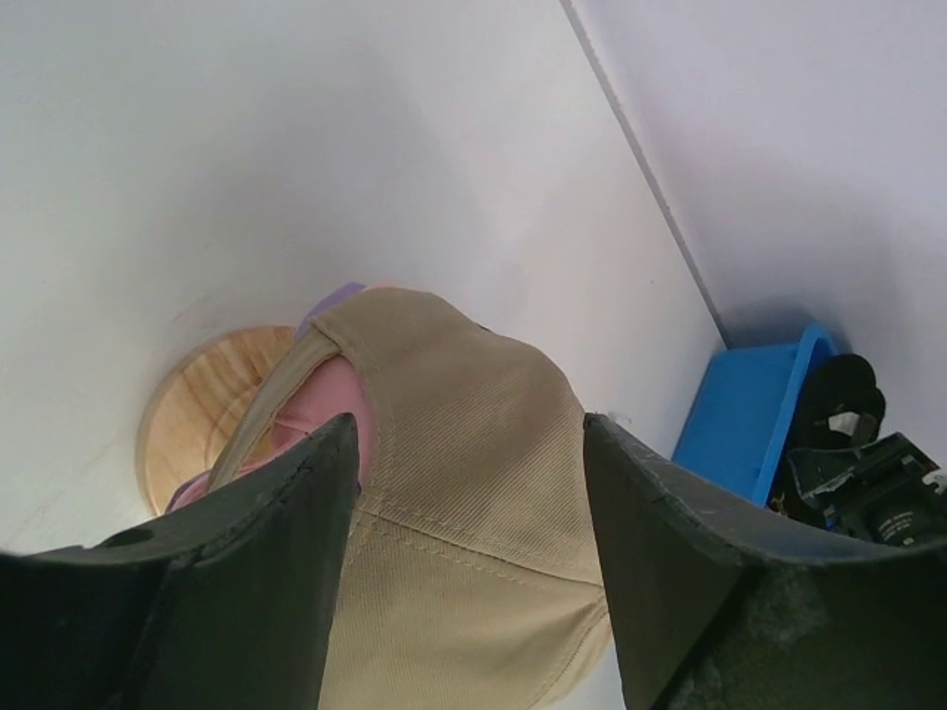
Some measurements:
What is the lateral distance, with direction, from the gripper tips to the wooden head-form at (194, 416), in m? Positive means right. -0.155
